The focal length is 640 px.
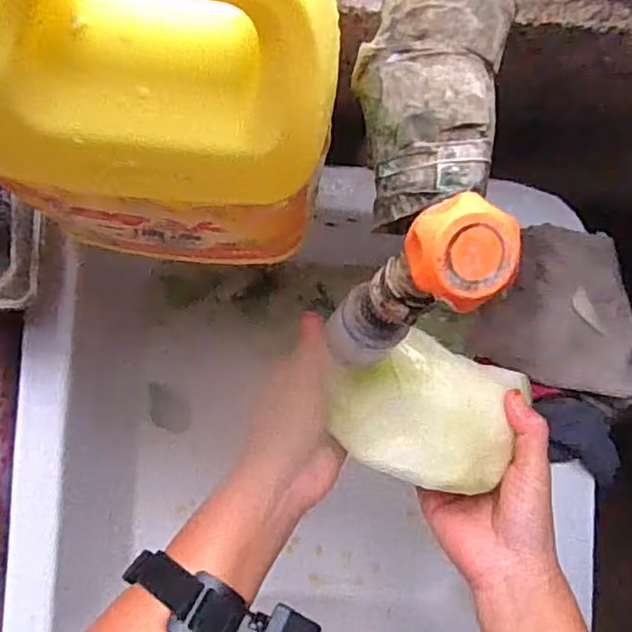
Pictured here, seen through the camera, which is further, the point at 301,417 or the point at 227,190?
the point at 301,417

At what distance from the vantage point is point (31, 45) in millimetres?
252

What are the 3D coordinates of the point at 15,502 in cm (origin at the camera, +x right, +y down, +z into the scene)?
(-23.3, 14.4, 50.0)

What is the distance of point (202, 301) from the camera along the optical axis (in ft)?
2.190

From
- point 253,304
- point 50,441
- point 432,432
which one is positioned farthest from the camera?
point 253,304

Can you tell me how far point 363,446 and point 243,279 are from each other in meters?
0.297

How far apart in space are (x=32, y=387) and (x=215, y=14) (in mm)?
340

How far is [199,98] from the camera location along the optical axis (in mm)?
271

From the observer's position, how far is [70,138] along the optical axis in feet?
0.911

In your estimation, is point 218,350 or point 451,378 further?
point 218,350

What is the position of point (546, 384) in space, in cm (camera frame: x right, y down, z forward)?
(18.7, 5.5, 52.1)

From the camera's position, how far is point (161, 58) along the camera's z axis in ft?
0.878

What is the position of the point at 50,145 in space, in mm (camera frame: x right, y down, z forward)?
(-117, -75, 284)

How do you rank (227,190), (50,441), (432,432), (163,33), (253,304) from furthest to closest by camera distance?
(253,304) > (50,441) > (432,432) > (227,190) > (163,33)

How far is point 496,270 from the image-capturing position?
0.798 feet

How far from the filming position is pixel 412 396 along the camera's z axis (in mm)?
408

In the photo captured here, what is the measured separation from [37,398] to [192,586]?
0.218 m

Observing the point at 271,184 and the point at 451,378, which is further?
the point at 451,378

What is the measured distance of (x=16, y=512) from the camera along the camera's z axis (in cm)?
49.9

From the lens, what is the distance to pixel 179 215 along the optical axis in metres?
0.339

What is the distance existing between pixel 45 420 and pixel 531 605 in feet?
1.202

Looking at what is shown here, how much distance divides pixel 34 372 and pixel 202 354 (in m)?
0.208

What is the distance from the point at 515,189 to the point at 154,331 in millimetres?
377
